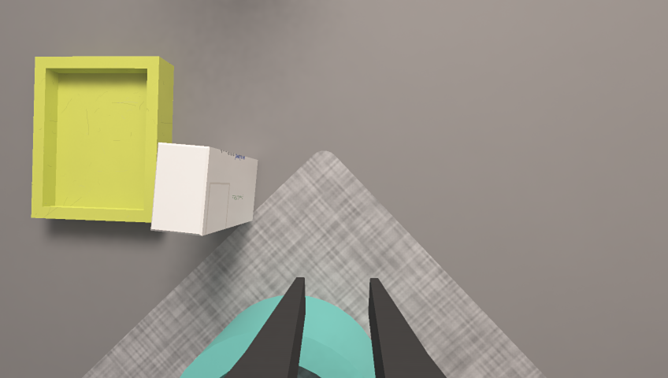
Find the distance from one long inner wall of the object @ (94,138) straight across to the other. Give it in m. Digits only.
0.060

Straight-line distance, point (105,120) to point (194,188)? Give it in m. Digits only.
0.108

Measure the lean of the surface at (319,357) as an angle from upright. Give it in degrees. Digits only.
90

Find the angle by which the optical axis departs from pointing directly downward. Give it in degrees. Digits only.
4

